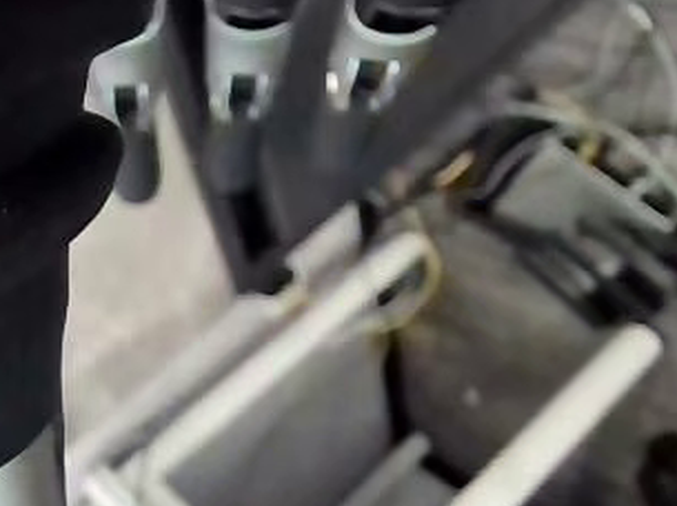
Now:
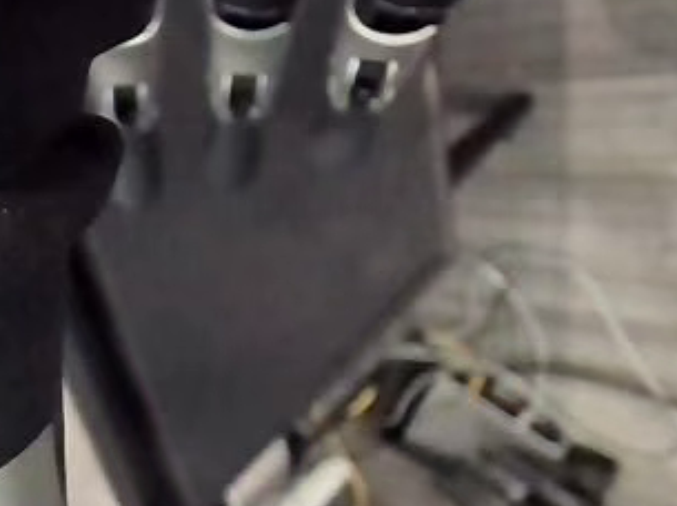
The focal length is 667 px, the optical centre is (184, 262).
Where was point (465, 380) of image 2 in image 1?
[574, 146]
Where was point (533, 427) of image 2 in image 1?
[644, 198]
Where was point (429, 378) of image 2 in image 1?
[534, 143]
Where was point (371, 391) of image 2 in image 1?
[467, 157]
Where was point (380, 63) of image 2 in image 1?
on the gripper
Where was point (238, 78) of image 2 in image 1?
on the gripper
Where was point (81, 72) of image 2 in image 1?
on the gripper
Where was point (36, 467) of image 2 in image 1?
on the gripper
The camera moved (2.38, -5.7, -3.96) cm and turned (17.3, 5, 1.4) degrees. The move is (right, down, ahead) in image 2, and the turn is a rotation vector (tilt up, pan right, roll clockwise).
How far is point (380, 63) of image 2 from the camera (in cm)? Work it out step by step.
Same point in image 1: it moves with the camera, so can't triangulate
Depth ≈ 14.4 cm
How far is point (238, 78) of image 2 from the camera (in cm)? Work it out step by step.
Same point in image 1: it moves with the camera, so can't triangulate
Depth ≈ 15.5 cm
